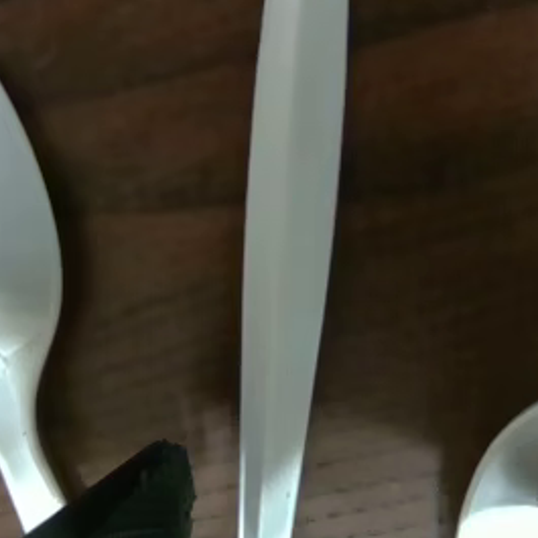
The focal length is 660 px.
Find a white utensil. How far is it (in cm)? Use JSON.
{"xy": [305, 9], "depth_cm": 8.0}
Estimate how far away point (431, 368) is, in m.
0.09
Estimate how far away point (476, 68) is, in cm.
8.1
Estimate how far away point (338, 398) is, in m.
0.10
